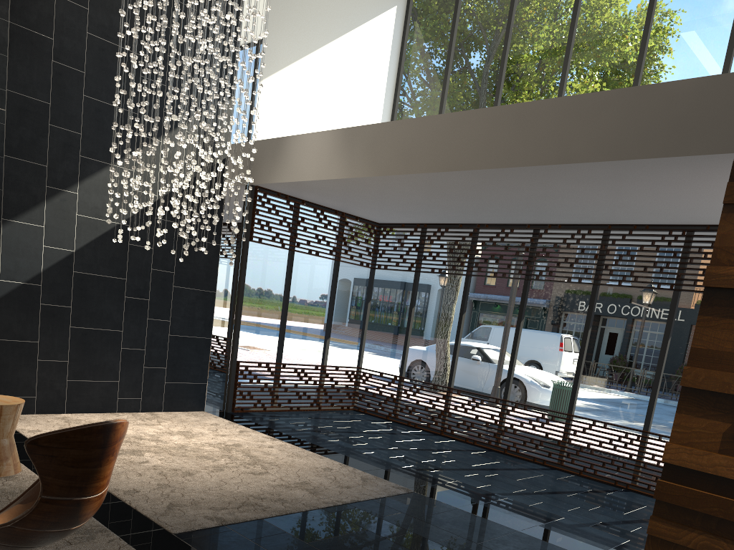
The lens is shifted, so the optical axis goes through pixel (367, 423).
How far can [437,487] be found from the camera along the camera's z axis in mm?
5710

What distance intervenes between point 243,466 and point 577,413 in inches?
155

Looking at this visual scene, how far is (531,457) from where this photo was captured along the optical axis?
746 cm

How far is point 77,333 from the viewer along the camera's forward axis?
6.40 m

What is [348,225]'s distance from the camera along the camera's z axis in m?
8.59

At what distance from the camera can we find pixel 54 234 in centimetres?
604

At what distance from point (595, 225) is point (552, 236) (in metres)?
0.53

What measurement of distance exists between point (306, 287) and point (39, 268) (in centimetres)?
340

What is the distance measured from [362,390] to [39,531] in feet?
23.4

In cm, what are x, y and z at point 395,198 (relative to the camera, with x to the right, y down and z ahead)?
(32, -255, 699)

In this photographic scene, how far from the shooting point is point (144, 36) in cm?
624

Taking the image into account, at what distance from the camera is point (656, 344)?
6.52 m

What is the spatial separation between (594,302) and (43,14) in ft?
20.0

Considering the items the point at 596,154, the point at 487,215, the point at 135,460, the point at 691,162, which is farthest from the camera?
the point at 487,215

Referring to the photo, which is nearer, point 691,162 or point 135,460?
point 691,162

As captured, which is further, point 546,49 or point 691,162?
point 546,49

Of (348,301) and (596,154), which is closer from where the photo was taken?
(596,154)

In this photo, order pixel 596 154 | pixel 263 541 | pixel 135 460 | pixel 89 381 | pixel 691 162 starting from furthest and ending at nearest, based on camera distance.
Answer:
pixel 89 381 > pixel 135 460 > pixel 596 154 > pixel 691 162 > pixel 263 541

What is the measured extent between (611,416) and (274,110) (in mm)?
5377

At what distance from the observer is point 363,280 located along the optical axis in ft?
30.1

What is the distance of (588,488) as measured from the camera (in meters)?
6.55

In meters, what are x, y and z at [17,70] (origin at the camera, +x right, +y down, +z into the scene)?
(-3.13, -3.16, 5.53)

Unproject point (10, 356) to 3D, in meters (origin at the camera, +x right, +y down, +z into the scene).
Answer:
(-3.46, -0.65, 6.00)
